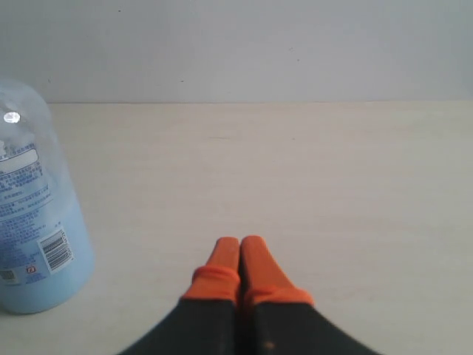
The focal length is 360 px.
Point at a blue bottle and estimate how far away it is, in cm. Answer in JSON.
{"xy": [33, 214], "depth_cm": 26.6}
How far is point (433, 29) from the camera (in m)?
0.613
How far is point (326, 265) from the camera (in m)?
0.351
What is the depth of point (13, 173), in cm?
24.4
